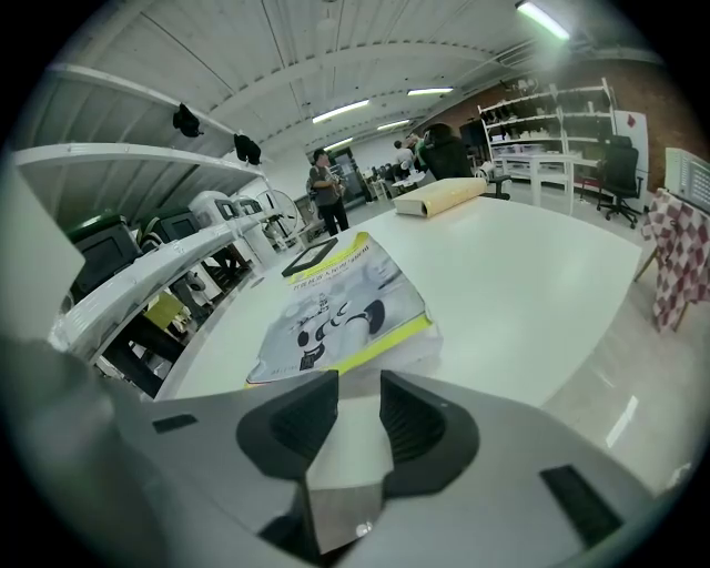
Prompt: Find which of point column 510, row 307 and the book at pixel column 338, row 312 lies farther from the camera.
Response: The book at pixel column 338, row 312

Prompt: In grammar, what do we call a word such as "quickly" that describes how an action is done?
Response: It is called an adverb.

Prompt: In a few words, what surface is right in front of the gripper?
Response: A smooth white tabletop

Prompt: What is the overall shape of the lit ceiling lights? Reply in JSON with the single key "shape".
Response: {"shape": "long thin bar"}

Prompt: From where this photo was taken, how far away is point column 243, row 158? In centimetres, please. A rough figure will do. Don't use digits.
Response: One hundred six centimetres

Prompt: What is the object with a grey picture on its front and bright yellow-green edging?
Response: It is a thick paperback book.

